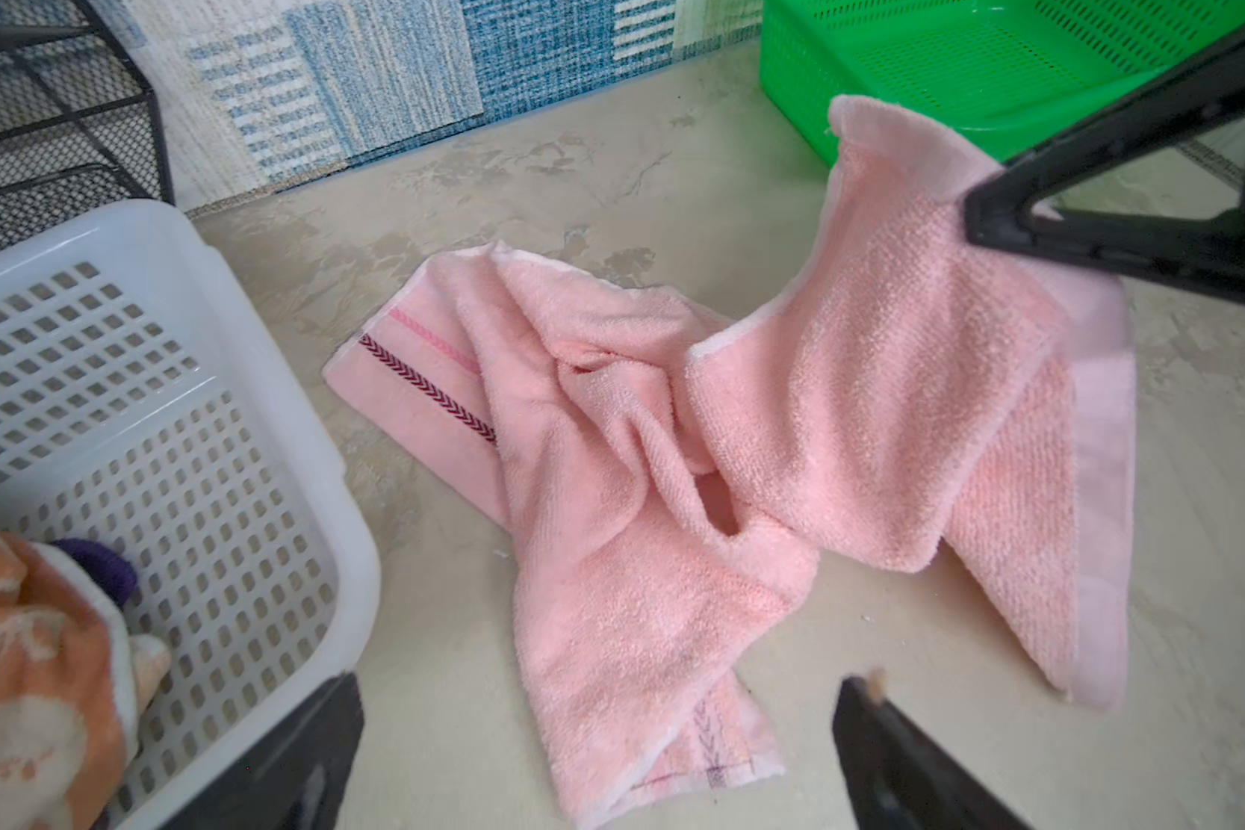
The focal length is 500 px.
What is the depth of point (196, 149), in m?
0.39
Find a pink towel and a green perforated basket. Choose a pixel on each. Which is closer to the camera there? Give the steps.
Pink towel: at (907, 411), depth ≈ 18.7 cm
Green perforated basket: at (996, 31), depth ≈ 51.2 cm
Compare the depths: 18.7 < 51.2
Closer: pink towel
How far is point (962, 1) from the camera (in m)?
0.52
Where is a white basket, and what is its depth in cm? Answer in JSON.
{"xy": [100, 376], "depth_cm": 28.6}
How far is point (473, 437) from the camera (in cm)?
31.5
